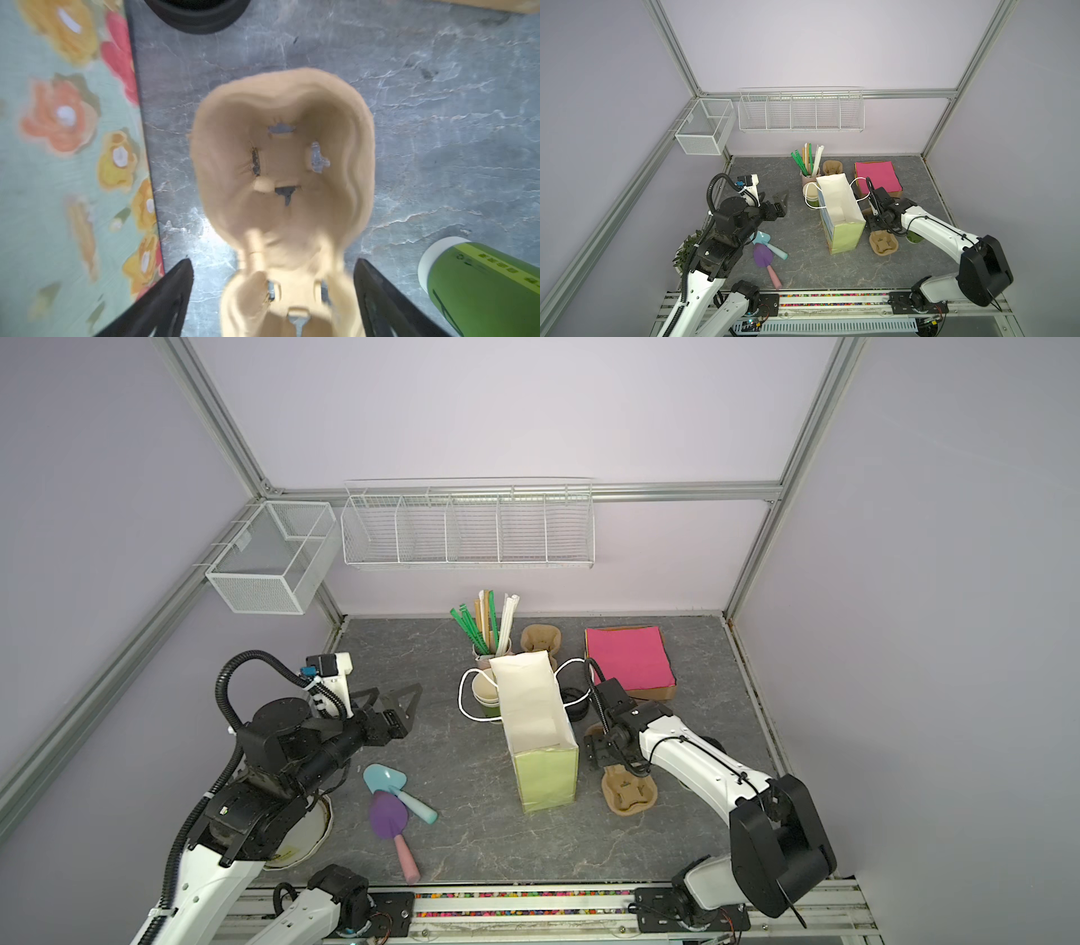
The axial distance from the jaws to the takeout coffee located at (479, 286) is 18 mm.
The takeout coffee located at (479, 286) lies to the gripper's right.
